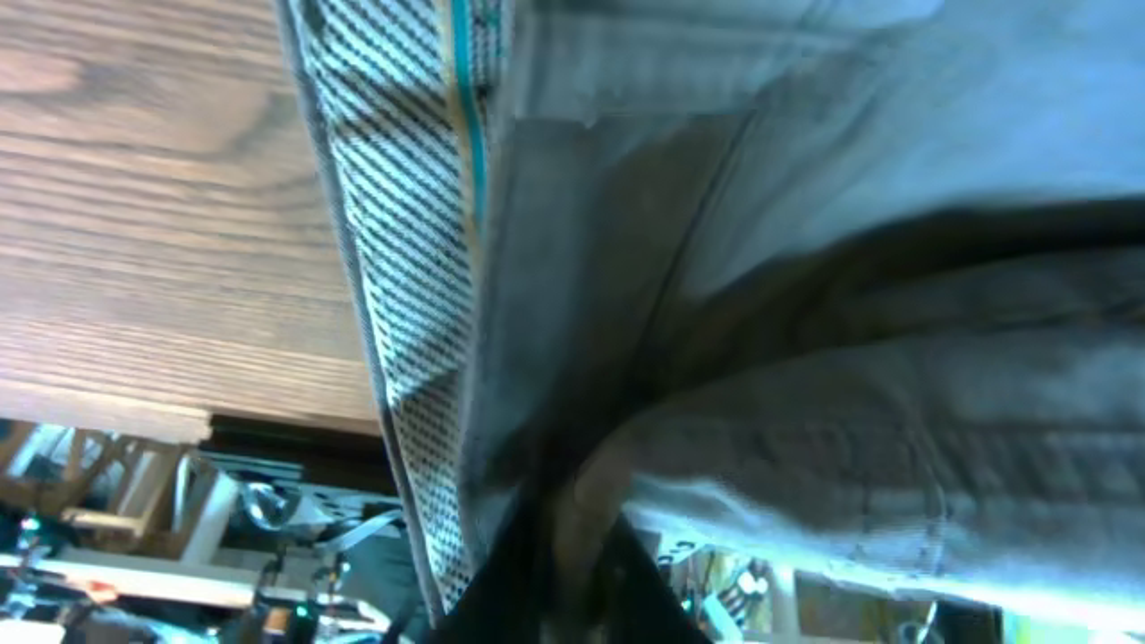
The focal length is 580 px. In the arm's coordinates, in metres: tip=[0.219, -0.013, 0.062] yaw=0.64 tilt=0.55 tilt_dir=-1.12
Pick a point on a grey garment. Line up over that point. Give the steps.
Grey garment: at (793, 271)
Spot straight below the gripper: (587, 378)
Error right in the image ≈ 0.043 m
Error up in the image ≈ -0.003 m
Image right, in the arm's axes = (cos(yaw), sin(yaw)) = (cos(0.64), sin(0.64)) = (0.802, 0.597)
Image up, in the arm's axes = (-sin(yaw), cos(yaw)) = (-0.597, 0.802)
Move = error right · image right + error up · image up = 0.043 · (0.802, 0.597) + (-0.003) · (-0.597, 0.802) = (0.036, 0.023) m
Goal = tip + move = (0.219, -0.013) + (0.036, 0.023) = (0.255, 0.010) m
Length of the move = √(0.036² + 0.023²) = 0.043 m
Lined up before the move (within 0.02 m)? 0.043 ≥ 0.02, so no
